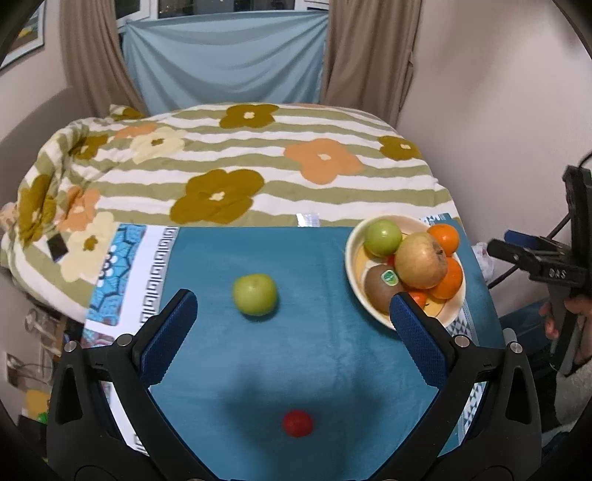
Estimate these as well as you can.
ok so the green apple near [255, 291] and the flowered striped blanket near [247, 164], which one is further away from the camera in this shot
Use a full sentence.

Comparing the flowered striped blanket near [247, 164] and the green apple near [255, 291], the more distant object is the flowered striped blanket.

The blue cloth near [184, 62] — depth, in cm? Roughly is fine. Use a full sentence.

The blue cloth near [184, 62] sits 101 centimetres from the camera.

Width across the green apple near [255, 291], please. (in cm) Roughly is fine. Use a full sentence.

In reality, the green apple near [255, 291] is 5 centimetres wide.

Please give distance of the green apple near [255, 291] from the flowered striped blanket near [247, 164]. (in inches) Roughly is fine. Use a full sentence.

The real-world distance between the green apple near [255, 291] and the flowered striped blanket near [247, 164] is approximately 23 inches.

